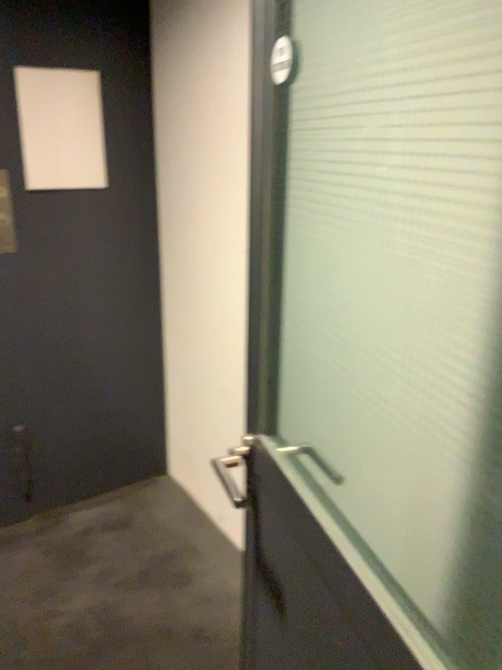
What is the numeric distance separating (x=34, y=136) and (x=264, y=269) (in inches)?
59.0

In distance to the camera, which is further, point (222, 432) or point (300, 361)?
point (222, 432)

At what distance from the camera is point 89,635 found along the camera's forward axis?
1870 millimetres

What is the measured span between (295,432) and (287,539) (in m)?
0.18

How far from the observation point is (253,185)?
0.93m

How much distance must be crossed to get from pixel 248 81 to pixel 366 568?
30.4 inches

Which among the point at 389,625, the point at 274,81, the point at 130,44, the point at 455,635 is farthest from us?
the point at 130,44

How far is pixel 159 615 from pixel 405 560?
1543mm

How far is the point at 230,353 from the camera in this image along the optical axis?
7.09 ft

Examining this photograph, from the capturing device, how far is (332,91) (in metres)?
0.71

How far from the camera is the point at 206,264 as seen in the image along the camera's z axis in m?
2.13

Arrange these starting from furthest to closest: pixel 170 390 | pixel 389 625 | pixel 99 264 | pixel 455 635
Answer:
pixel 170 390 → pixel 99 264 → pixel 389 625 → pixel 455 635

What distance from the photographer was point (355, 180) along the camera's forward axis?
0.70m

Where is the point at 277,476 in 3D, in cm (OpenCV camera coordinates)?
(5, 25, 95)

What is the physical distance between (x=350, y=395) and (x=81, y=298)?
1.82 metres

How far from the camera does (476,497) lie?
53 cm

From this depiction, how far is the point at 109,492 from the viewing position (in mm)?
2629

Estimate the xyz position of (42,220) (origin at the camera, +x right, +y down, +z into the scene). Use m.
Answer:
(-0.80, -0.41, 2.17)

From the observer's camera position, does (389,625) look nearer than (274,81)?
Yes

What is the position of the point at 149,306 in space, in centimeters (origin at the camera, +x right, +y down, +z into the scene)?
(-45, -10, 251)

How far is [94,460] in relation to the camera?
2.58 meters

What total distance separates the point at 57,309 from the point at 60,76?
0.88 m

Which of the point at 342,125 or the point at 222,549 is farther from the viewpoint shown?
the point at 222,549
